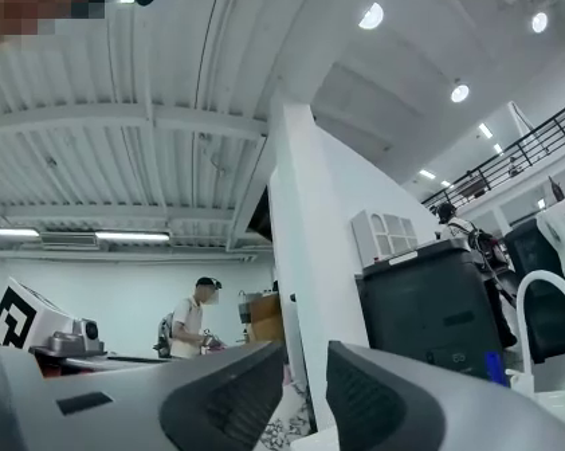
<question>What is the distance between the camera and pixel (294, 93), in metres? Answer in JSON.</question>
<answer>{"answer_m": 1.431}</answer>
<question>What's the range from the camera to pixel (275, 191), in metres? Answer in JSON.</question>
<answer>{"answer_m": 2.201}</answer>
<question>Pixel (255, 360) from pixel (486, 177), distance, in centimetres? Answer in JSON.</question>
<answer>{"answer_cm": 649.6}</answer>
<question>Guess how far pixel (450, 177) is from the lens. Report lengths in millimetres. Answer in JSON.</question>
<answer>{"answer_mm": 4865}</answer>
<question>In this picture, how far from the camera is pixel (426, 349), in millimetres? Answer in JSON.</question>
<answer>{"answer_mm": 617}</answer>
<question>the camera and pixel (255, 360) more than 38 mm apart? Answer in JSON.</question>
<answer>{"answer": true}</answer>
